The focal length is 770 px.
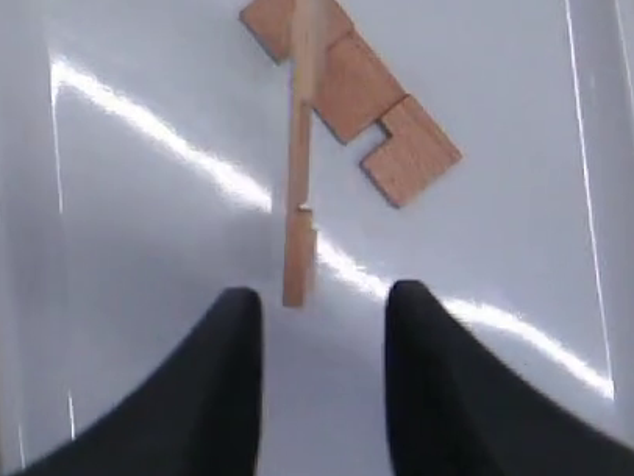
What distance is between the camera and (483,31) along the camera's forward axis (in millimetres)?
237

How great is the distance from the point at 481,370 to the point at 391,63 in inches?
6.24

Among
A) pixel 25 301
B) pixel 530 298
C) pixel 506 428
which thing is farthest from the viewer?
pixel 530 298

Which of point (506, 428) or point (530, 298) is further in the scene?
point (530, 298)

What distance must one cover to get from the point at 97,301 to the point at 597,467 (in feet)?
0.579

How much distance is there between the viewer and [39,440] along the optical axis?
0.721ft

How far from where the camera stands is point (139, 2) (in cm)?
22.4

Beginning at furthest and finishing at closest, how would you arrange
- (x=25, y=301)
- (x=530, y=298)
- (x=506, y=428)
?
1. (x=530, y=298)
2. (x=25, y=301)
3. (x=506, y=428)

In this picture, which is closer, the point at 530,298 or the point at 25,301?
the point at 25,301

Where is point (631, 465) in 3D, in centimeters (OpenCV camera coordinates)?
(2.7, 2.0, 7.0)

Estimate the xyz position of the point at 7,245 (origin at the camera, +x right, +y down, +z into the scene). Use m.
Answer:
(-0.087, 0.002, 0.217)

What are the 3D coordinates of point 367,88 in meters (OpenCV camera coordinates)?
(0.015, -0.045, 0.229)

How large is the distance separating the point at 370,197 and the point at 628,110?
3.28 inches

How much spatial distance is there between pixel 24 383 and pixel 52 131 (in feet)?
0.233

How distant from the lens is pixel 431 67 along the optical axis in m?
0.235

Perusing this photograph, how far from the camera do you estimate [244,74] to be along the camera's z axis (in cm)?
22.8

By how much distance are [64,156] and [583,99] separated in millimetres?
159

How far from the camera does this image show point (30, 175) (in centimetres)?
21.9

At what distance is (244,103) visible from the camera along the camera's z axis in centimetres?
22.8

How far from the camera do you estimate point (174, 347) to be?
8.90 inches

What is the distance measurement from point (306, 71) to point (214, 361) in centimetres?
15.1

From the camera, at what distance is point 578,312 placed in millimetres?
241

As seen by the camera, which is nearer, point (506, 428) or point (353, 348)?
point (506, 428)
